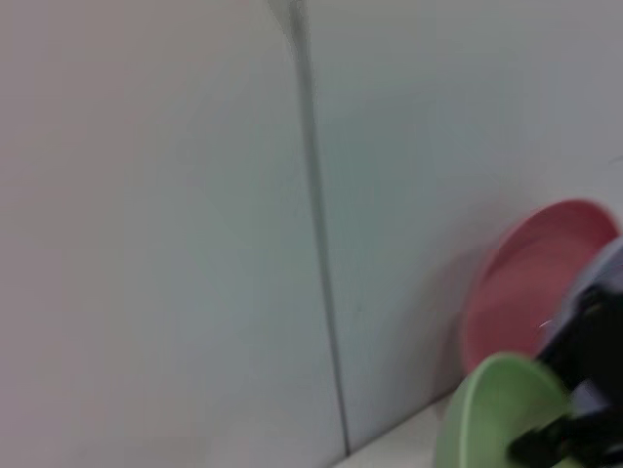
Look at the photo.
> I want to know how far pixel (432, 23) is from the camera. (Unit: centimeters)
42.1 cm from the camera.
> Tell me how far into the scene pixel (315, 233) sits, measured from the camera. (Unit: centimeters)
That's 42.9 cm.
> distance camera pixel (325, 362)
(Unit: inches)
19.0 in, roughly.
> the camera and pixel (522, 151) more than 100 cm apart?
No.
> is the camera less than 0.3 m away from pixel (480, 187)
No.
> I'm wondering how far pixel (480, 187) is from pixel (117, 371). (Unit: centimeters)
Around 32.8 cm, point to point.
